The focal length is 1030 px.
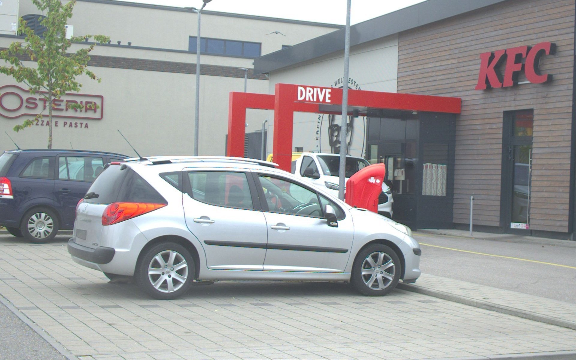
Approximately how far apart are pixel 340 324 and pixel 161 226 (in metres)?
2.18

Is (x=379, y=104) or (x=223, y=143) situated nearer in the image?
(x=379, y=104)

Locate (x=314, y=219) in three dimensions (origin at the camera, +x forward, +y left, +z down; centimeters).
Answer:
(1155, -31, 48)

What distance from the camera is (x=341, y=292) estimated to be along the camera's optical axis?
12.2m

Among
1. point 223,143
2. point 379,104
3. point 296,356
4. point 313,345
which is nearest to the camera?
point 296,356

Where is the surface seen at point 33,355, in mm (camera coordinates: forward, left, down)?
(7492, 1843, 1299)

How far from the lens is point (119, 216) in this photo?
10639mm

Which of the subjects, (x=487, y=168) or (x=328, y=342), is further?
(x=487, y=168)

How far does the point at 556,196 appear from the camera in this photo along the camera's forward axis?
77.0ft

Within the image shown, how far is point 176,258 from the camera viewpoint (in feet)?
35.1

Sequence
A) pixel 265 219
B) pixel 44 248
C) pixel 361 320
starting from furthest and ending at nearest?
pixel 44 248 > pixel 265 219 > pixel 361 320

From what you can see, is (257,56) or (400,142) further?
(257,56)

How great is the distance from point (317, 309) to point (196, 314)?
4.64 feet

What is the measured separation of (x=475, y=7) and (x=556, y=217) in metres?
6.15

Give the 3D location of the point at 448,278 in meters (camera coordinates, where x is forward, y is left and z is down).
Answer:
(14.37, -2.27, 1.41)

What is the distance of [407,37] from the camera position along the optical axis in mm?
30091

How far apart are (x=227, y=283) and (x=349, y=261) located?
1.45 m

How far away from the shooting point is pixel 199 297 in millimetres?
11197

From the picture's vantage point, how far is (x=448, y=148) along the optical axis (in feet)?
90.2

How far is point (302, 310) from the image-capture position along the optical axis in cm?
1058

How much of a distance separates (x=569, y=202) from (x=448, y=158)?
510 centimetres

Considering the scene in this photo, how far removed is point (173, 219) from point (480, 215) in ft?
49.8

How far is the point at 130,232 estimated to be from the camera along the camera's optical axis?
10.5m
